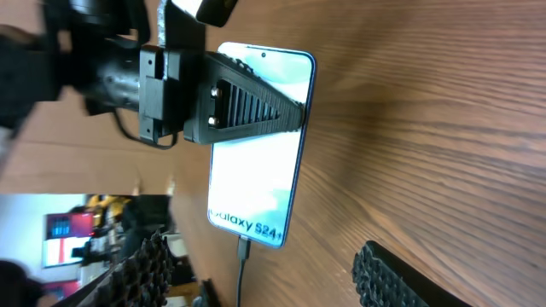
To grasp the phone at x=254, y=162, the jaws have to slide left.
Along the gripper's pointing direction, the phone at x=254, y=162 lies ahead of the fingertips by 11.8 cm.
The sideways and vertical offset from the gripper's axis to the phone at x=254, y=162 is 1.3 cm to the left and 2.4 cm down.
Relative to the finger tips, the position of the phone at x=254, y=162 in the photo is higher.
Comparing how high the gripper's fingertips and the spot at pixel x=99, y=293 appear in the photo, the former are higher.
